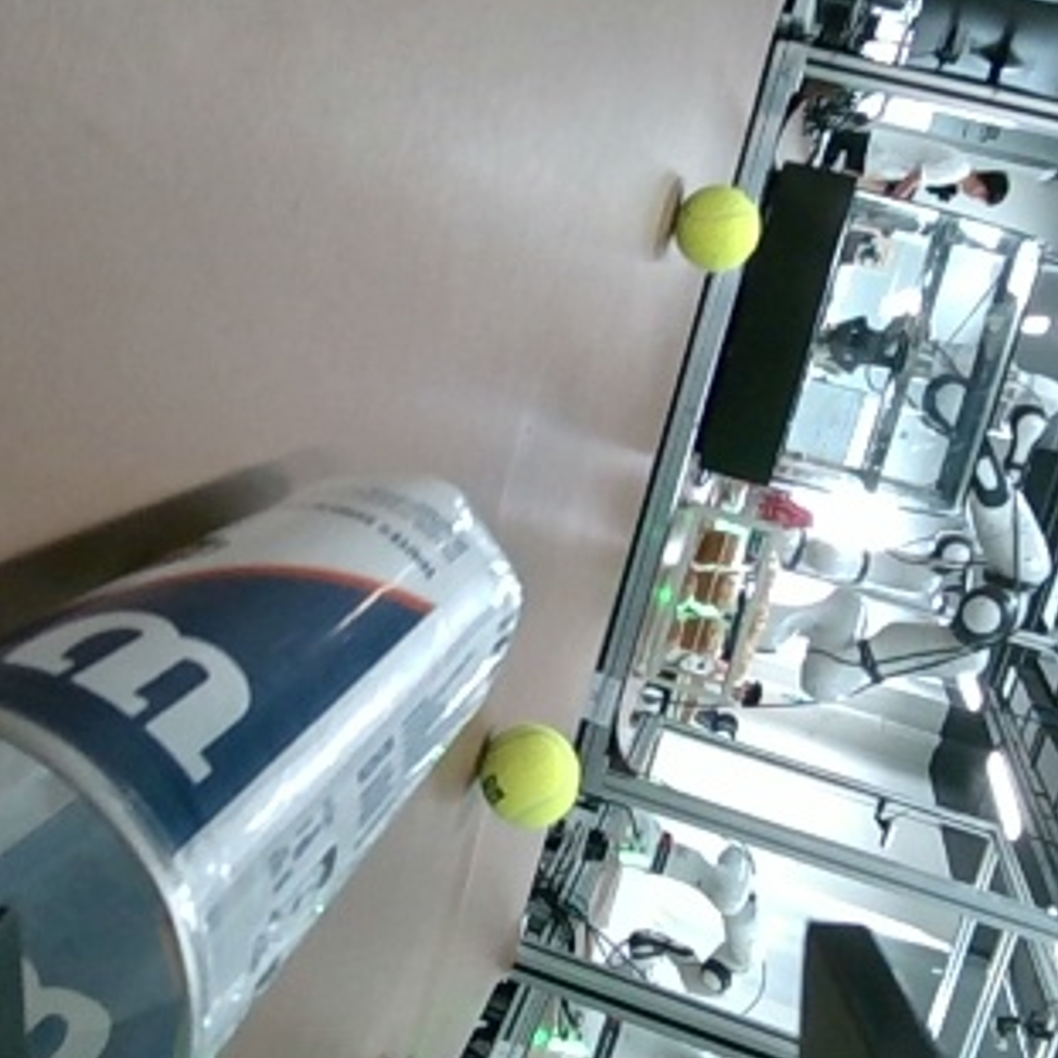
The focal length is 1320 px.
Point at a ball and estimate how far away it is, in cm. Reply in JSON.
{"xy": [529, 767], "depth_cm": 85.9}
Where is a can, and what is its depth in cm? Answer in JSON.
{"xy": [164, 770], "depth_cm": 20.3}
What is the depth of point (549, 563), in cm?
91.4
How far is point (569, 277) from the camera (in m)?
0.694
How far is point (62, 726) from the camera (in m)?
0.197
